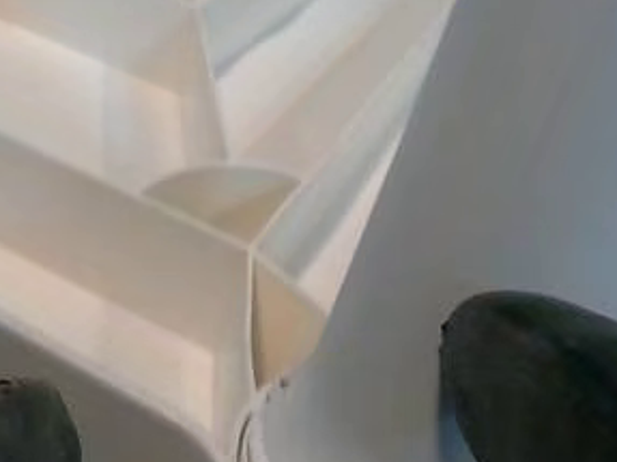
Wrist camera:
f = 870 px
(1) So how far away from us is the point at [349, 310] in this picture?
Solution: approximately 11.3 centimetres
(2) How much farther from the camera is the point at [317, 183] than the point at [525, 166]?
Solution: approximately 8.6 centimetres
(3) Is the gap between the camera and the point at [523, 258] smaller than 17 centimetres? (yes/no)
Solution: yes
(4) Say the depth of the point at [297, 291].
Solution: approximately 15.2 centimetres
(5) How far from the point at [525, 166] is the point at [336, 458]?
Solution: approximately 4.8 centimetres
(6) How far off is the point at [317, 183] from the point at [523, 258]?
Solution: approximately 8.5 centimetres
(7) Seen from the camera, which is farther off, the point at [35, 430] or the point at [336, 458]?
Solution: the point at [336, 458]
